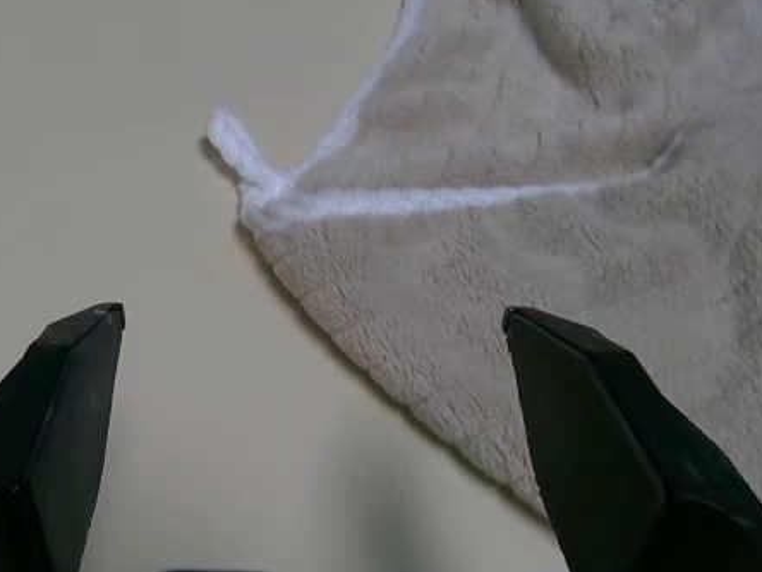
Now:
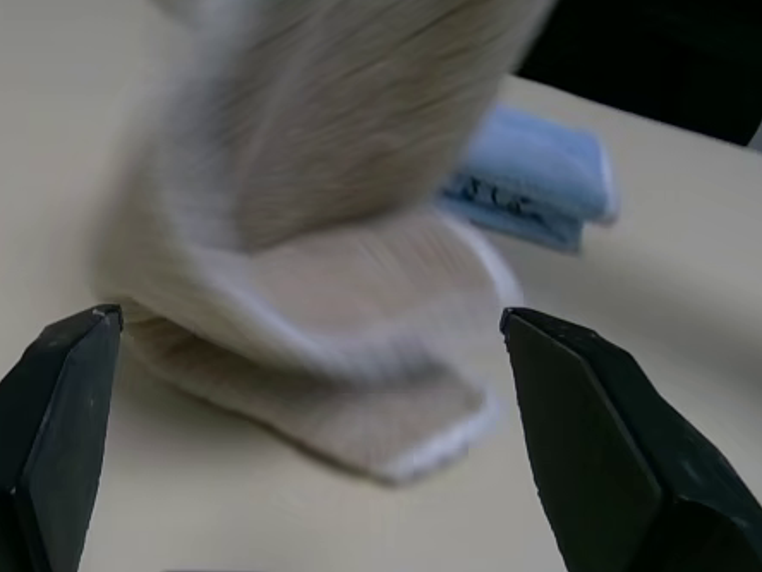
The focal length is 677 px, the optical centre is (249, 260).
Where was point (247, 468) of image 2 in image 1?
[182, 121]
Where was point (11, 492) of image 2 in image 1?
on the gripper
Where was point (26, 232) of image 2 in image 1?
out of view
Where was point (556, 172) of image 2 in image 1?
out of view
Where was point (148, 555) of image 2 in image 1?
[112, 203]
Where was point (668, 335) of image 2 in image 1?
out of view
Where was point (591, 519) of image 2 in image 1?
on the gripper
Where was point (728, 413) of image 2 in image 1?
out of view
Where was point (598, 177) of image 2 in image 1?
out of view
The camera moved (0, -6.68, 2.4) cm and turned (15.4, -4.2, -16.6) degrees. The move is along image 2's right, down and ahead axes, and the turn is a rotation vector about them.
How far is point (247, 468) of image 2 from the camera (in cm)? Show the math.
Same point in image 1: (182, 121)
Lens distortion: small
With the camera's turn undone = (182, 121) rotated by (-15.4, 4.2, 16.6) degrees = (248, 297)
Disparity in y = 297 − 468 = -171 px
Pixels from centre = 297 − 260 = 37 px
Depth = (focal length × move down − pixels from centre × move ahead) ÷ disparity = (677 × (-6.68) − 37 × 2.4) ÷ (-171) = (-4522.36 − 88.8) ÷ (-171) = -4611.16 ÷ (-171) = 27.0 cm
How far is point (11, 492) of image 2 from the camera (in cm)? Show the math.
Same point in image 1: it moves with the camera, so can't triangulate
Estimated depth ≈ 7.3 cm
